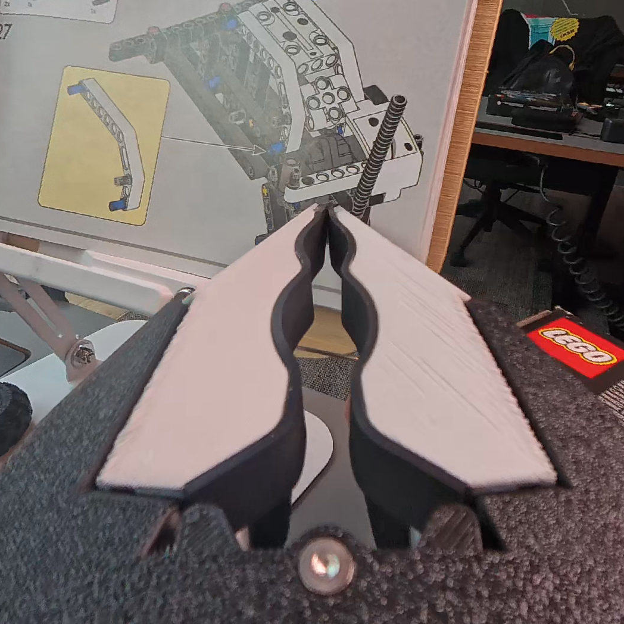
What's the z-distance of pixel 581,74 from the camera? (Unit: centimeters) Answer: About 184.2 cm
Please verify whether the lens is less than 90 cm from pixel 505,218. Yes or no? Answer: No
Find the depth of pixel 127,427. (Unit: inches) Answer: About 2.9 in
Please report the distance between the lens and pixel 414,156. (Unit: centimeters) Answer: About 14.5 cm
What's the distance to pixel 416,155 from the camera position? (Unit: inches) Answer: About 5.7 in
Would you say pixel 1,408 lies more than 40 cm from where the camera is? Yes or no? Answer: No
